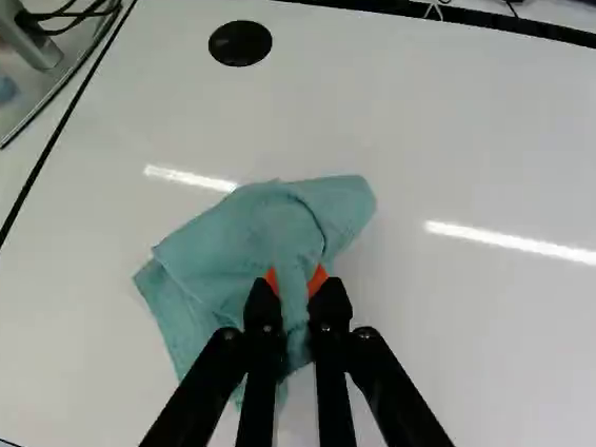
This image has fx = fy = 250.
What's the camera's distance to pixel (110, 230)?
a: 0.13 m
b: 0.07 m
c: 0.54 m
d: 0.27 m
d
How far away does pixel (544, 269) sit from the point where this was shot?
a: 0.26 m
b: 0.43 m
a
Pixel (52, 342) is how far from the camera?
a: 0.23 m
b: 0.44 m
a
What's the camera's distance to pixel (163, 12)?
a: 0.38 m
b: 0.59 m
a
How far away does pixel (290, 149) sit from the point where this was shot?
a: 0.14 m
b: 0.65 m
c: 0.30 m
c
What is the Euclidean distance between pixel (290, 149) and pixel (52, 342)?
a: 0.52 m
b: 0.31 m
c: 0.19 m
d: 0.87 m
b
